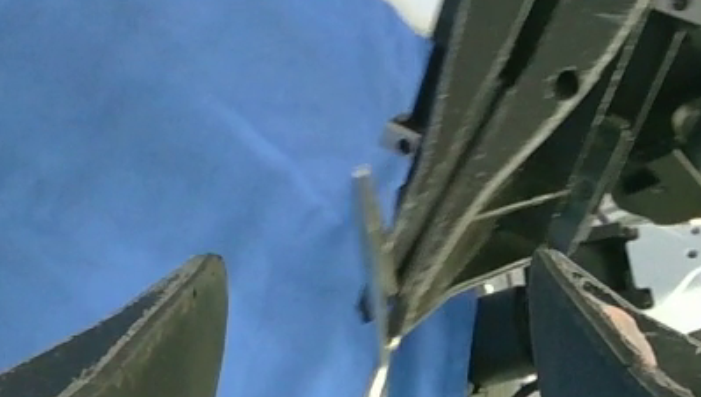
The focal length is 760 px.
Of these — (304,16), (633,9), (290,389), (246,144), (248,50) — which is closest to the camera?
(633,9)

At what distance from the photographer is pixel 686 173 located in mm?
323

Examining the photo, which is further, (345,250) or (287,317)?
(345,250)

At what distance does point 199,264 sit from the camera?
0.135 meters

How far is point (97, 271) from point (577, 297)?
261mm

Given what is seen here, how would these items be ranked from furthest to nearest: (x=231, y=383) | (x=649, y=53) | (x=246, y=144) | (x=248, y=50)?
(x=248, y=50)
(x=246, y=144)
(x=231, y=383)
(x=649, y=53)

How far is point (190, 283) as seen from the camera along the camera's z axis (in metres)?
0.123

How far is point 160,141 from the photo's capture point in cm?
38.8

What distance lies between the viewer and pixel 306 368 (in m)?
0.416

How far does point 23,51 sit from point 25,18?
1.8cm

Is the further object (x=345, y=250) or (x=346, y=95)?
(x=346, y=95)

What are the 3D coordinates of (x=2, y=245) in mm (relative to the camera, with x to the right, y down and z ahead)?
(-134, 18, 300)

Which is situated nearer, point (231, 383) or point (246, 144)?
point (231, 383)

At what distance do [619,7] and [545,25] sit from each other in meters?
0.020

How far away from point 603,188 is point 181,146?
0.232m

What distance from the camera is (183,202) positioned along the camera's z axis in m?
0.386

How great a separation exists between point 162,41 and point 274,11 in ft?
0.403

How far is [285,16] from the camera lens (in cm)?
52.9

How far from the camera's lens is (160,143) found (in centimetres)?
38.7

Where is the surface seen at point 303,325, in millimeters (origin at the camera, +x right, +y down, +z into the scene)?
(-26, 70, 426)

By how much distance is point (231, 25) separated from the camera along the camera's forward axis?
1.550 feet

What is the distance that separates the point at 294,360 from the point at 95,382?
0.330 metres

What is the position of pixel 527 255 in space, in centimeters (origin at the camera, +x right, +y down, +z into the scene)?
(5.6, 1.8, 23.8)
